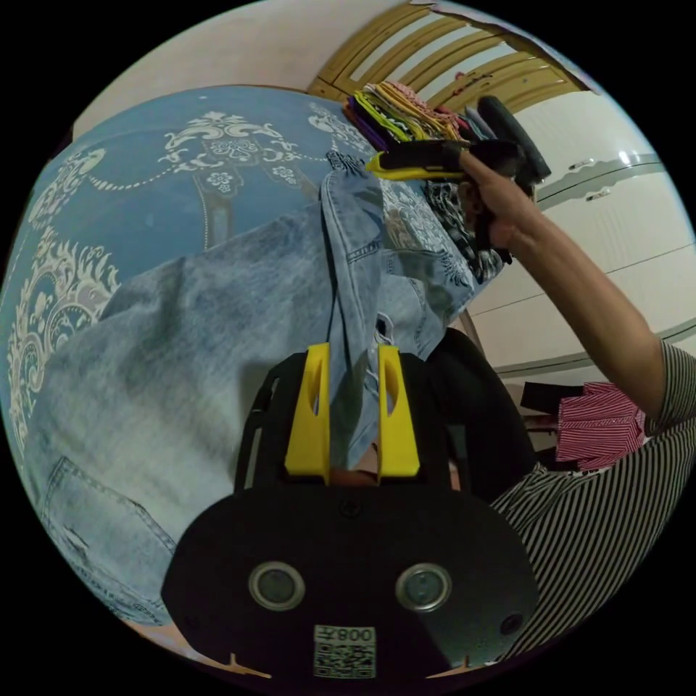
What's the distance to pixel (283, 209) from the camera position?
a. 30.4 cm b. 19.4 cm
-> b.
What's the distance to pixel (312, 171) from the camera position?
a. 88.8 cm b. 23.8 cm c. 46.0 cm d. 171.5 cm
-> b.
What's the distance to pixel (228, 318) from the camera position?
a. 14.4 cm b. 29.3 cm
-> a.
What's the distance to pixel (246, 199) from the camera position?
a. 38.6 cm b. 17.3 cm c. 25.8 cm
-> b.
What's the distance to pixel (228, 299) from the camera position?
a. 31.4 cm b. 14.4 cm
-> b.
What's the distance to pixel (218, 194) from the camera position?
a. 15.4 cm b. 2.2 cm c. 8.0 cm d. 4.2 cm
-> a.
